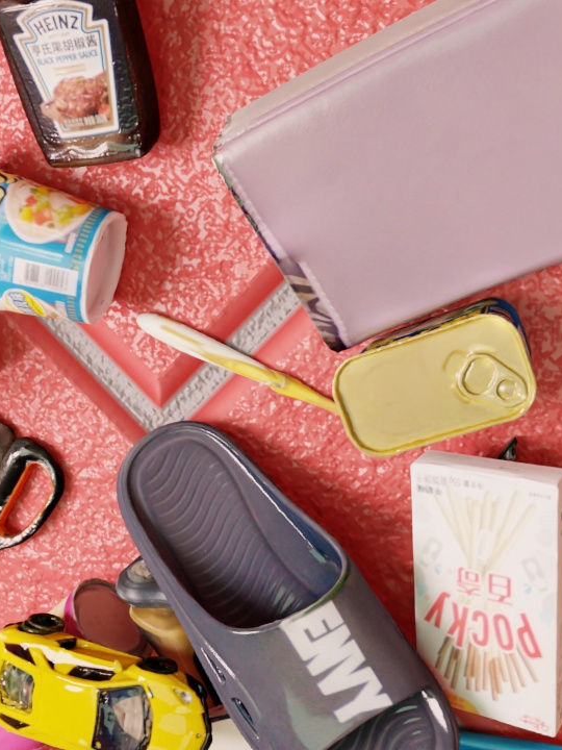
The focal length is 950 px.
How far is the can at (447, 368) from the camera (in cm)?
52.8
